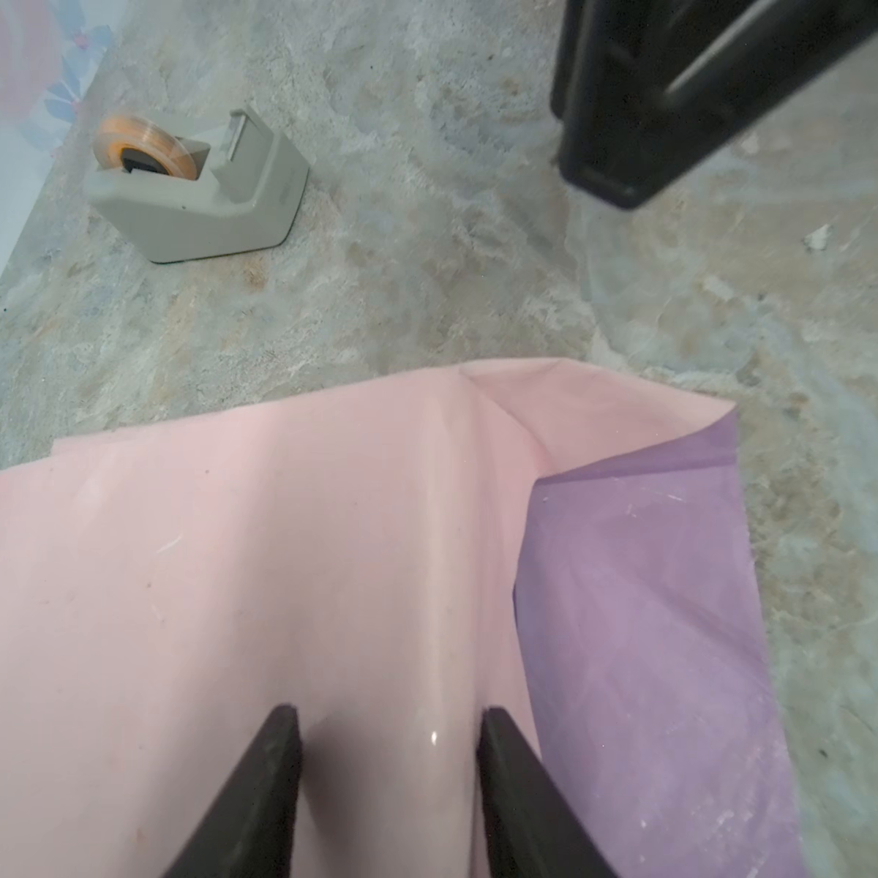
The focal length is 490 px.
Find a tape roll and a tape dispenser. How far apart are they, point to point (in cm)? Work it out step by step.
Tape roll: at (129, 141), depth ≈ 24.3 cm
Tape dispenser: at (197, 193), depth ≈ 24.5 cm
Gap across the image ≈ 4.1 cm
Depth gap = 24.5 − 24.3 = 0.2 cm
Distance = √(gap across the image² + depth gap²) = √(4.1² + 0.2²) = 4.1 cm
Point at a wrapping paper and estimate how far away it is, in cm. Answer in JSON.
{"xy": [208, 568], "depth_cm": 11.3}
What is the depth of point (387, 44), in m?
0.27
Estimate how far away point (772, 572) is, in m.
0.14
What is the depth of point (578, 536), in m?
0.15
